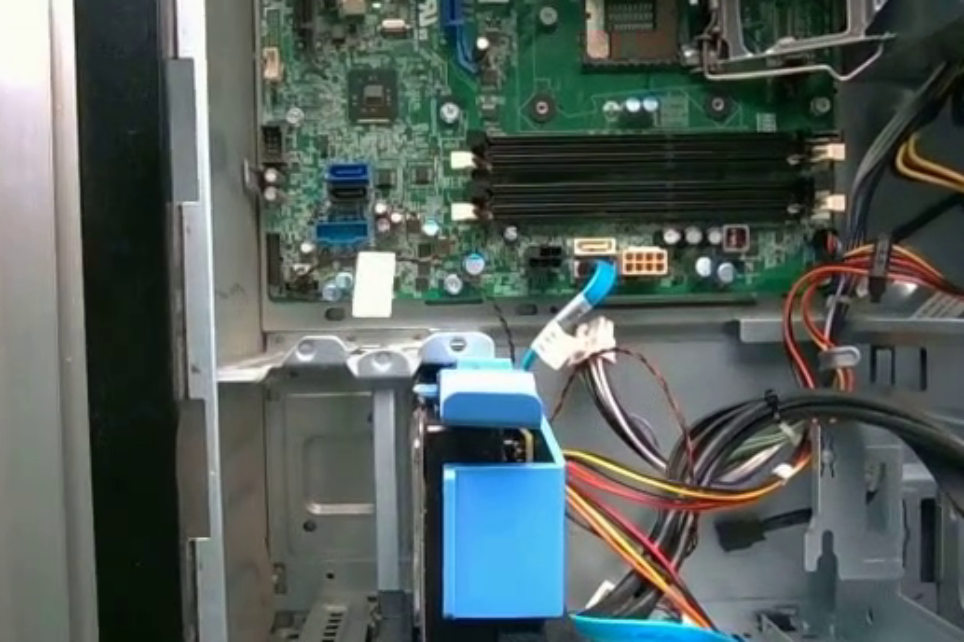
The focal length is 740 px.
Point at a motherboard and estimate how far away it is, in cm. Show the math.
Position in the image: (528, 81)
Edges: (261, 91), (834, 91)
Size in pixels = 834 − 261 = 573 px
Real size ≈ 24.2 cm
Distance = focal length × real size ÷ size in pixels = 740 × 24.2 ÷ 573 = 31.3 cm
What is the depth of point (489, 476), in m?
0.12
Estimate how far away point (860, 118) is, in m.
0.32
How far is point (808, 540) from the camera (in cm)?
27.4
